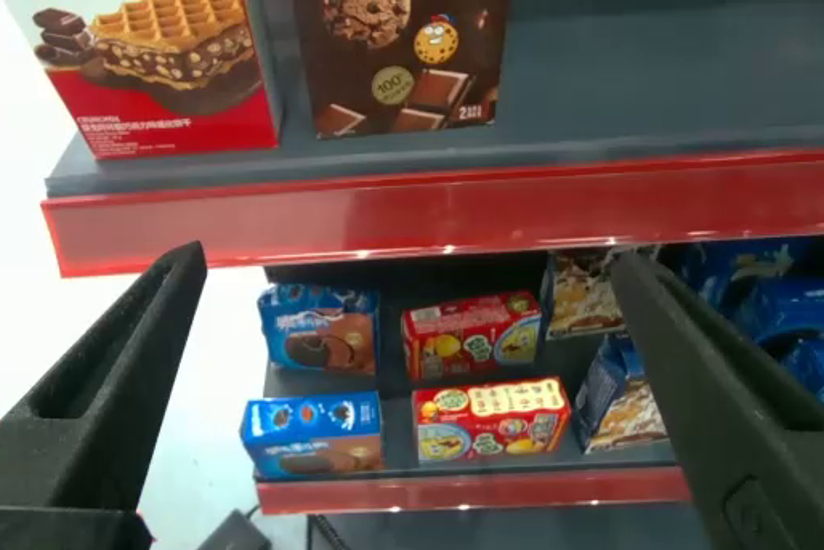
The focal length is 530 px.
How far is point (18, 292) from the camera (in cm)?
159.4
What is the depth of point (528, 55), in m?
0.290
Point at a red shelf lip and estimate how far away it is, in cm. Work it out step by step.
Position in the image: (778, 193)
Endpoints: (460, 170), (465, 252)
Apparent span = √((465 - 460)² + (252 - 170)²) = 82 px
Real span ≈ 3.9 cm
Distance = focal length · real span / apparent span = 530 · 3.9 / 82 = 25.2 cm
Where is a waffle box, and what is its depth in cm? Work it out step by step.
Position in the image: (154, 66)
Endpoints: (50, 79), (270, 79)
Apparent span = 270 - 50 = 220 px
Real span ≈ 9.8 cm
Distance = focal length · real span / apparent span = 530 · 9.8 / 220 = 23.6 cm
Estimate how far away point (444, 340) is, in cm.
55.2
